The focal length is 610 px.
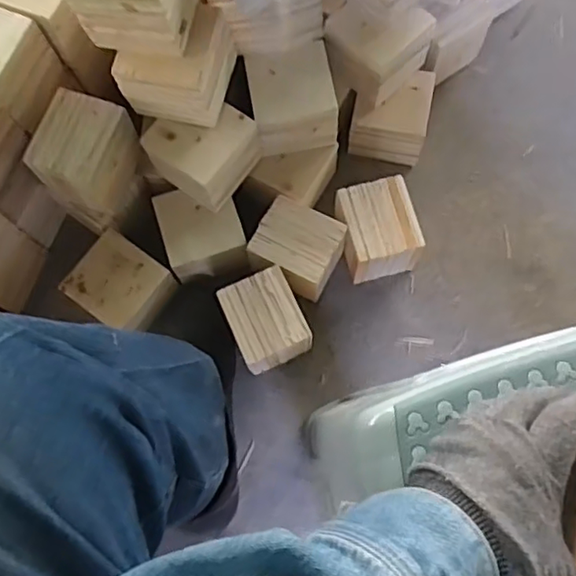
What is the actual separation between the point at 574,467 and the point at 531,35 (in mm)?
744

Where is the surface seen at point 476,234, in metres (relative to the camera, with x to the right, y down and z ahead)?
(0.250, -0.071, 0.804)

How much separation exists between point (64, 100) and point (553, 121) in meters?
0.646

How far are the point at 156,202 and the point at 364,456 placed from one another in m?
0.439

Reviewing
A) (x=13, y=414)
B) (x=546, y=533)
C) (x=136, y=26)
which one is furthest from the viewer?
(x=136, y=26)

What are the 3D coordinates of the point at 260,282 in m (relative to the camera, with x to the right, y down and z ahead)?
(-0.032, -0.007, 0.702)

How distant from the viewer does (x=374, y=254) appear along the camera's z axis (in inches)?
27.77

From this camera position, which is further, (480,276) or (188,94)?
(480,276)

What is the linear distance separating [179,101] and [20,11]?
202 mm

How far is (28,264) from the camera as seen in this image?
80.2 centimetres

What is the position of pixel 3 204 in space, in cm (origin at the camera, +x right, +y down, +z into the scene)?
(-33.5, -9.8, 71.6)

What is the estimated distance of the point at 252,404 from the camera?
0.750m

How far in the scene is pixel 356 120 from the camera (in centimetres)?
78.7

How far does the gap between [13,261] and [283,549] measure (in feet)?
1.991

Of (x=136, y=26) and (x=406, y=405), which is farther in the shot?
(x=136, y=26)

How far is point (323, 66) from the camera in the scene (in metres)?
0.697

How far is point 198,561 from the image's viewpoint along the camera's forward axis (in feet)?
0.953

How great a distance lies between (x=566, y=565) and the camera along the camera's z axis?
345 millimetres

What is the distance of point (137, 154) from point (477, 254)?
453mm

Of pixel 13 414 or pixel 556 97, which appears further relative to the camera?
pixel 556 97

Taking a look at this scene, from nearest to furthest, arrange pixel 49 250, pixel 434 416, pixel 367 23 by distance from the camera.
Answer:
1. pixel 434 416
2. pixel 367 23
3. pixel 49 250

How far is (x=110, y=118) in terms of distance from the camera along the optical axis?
2.189 feet

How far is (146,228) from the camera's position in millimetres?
780
